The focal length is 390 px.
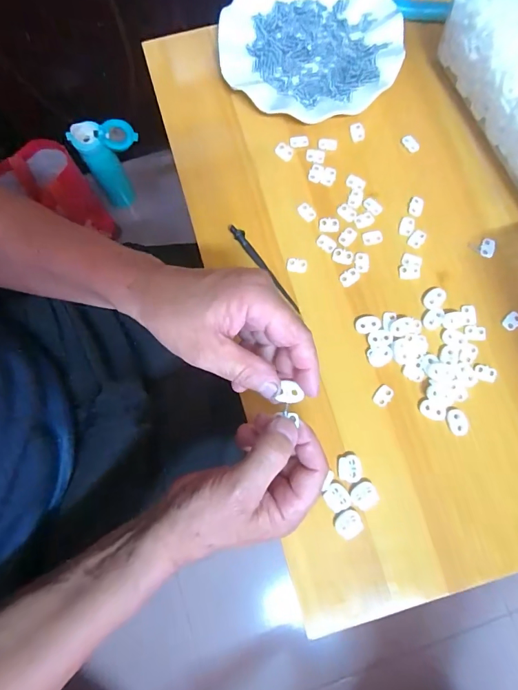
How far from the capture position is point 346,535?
0.325m

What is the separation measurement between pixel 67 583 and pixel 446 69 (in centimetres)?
56.4

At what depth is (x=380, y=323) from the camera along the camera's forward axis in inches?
14.23

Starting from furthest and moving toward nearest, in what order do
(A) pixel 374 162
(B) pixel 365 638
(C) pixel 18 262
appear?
(B) pixel 365 638
(A) pixel 374 162
(C) pixel 18 262

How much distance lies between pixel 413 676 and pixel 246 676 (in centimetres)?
31.2

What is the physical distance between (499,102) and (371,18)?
170 mm

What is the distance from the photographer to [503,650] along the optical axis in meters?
0.709

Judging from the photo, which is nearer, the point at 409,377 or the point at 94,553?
the point at 94,553

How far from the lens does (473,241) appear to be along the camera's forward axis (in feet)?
1.246

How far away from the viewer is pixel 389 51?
1.320 feet

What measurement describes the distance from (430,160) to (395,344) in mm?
198

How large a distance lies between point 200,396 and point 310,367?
19.7 cm

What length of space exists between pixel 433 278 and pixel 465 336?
0.061 m

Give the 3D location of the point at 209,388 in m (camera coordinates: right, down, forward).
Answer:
(-0.055, 0.048, 0.432)

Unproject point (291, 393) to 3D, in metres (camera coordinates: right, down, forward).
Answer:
(0.023, 0.034, 0.279)

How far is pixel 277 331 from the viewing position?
254 millimetres

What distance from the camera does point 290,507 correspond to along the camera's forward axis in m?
0.268

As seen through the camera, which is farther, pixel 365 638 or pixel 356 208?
pixel 365 638

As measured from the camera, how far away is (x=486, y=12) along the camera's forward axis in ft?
1.132

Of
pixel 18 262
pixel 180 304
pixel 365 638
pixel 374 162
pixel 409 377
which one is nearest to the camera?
pixel 180 304

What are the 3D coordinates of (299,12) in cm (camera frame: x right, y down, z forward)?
(4.3, -35.5, 42.0)

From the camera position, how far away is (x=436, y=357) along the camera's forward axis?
0.353 metres

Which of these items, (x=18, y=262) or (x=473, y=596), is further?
(x=473, y=596)
